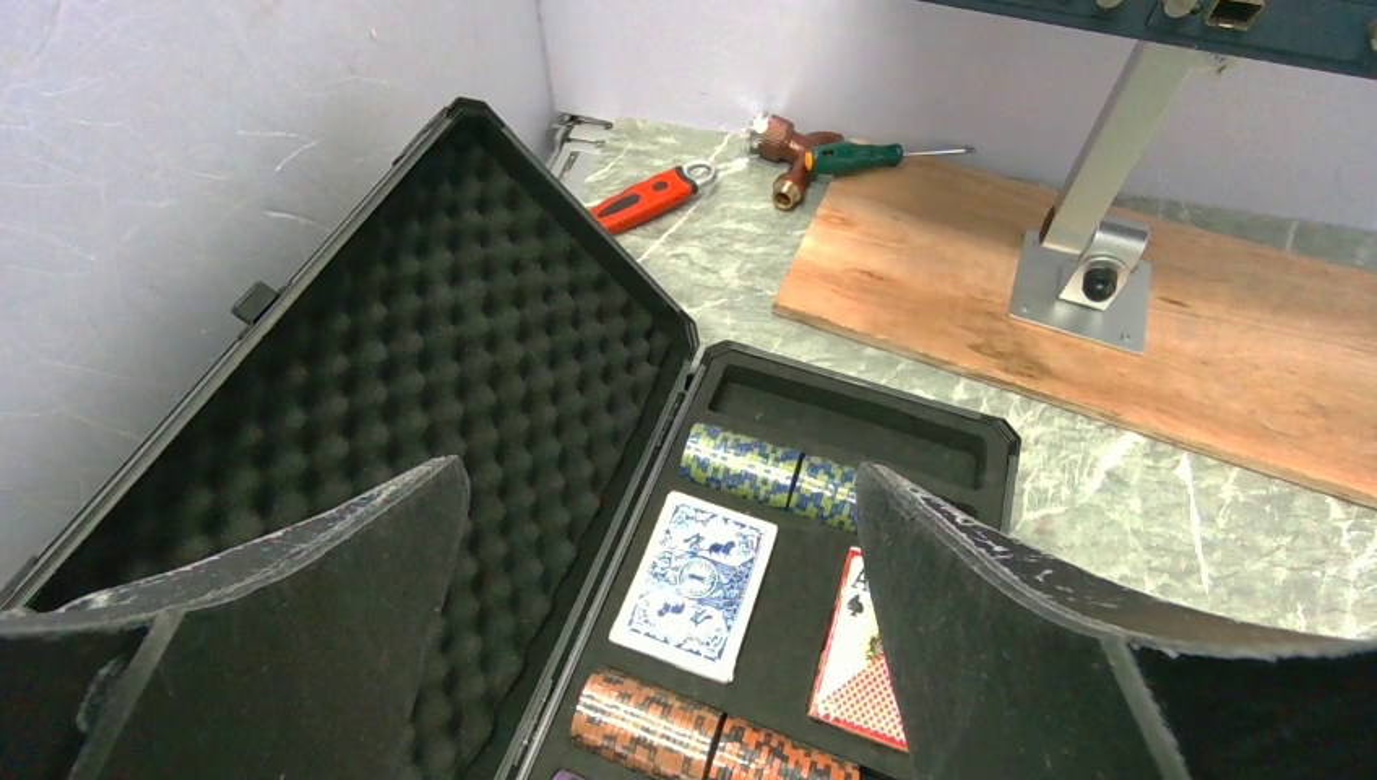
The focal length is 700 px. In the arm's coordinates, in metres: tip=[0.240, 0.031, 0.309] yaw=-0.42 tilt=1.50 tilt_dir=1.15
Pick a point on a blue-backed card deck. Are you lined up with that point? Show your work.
Blue-backed card deck: at (695, 585)
Going straight down, the gripper lands at: (670, 706)
Gap right in the image ≈ 0.013 m
Gap up in the image ≈ 0.063 m
Image right, in the arm's axes = (cos(yaw), sin(yaw)) = (cos(-0.42), sin(-0.42)) = (0.913, -0.408)
Image up, in the arm's axes = (-sin(yaw), cos(yaw)) = (0.408, 0.913)
Move = gap right · image right + gap up · image up = 0.013 · (0.913, -0.408) + 0.063 · (0.408, 0.913) = (0.038, 0.052) m
Target = tip + move = (0.240, 0.031) + (0.038, 0.052) = (0.278, 0.083) m
Length of the move = √(0.038² + 0.052²) = 0.064 m
Lined up (within 0.02 m)? 0.064 ≥ 0.02, so no
